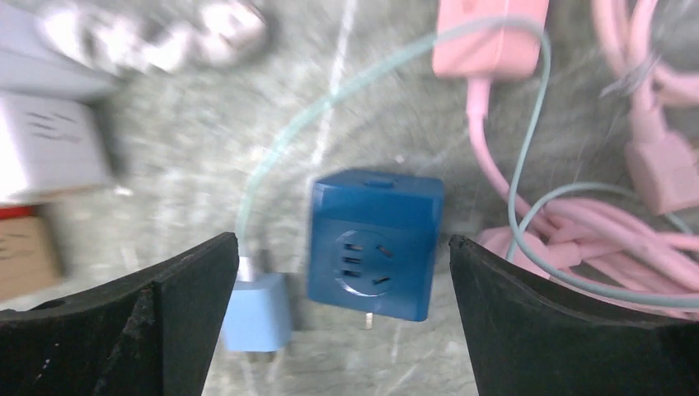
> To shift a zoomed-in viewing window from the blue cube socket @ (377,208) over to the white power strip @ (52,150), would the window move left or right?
Left.
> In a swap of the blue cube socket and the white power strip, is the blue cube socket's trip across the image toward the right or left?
Left.
